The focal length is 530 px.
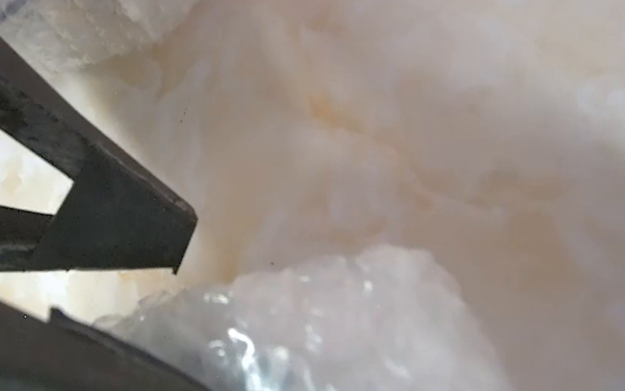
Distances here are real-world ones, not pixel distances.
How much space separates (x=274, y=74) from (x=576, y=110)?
0.07m

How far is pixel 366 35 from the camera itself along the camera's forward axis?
6.06 inches

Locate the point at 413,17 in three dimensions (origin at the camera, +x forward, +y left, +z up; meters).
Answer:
(0.151, -0.024, 0.044)

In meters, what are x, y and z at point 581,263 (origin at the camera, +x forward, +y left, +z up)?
(0.128, -0.052, -0.013)

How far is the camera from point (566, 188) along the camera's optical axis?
0.13 meters

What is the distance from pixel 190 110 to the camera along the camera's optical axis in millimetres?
167

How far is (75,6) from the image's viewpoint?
13.4 cm

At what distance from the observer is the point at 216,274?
0.15m

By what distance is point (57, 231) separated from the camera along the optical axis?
0.11m

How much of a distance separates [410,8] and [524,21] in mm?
26

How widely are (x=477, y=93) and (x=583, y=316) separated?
0.166 feet

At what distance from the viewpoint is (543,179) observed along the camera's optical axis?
13.3 centimetres

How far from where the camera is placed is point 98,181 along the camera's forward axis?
0.10 m

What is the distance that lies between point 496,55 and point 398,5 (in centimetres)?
2.8

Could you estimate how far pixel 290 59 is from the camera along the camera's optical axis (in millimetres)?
160

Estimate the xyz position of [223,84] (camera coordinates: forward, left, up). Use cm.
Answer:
(16.5, 2.9, 3.3)
